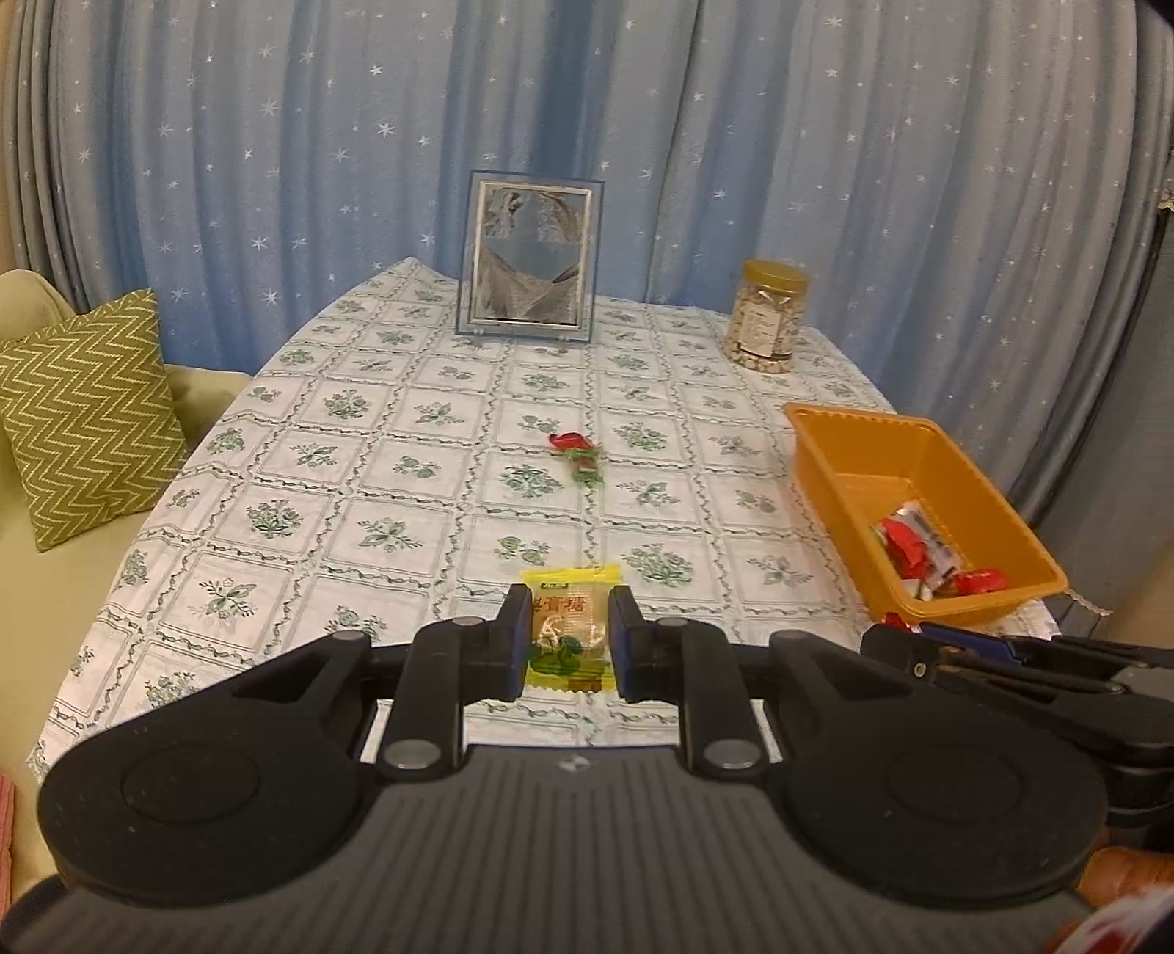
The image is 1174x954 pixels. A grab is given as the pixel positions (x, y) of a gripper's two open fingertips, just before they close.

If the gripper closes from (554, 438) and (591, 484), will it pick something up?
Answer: Yes

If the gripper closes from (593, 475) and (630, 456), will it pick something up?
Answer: No

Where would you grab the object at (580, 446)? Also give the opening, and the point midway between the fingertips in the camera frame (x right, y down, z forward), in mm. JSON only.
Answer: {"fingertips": [[550, 469], [608, 447]], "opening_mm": 67, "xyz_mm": [7, -6, 492]}

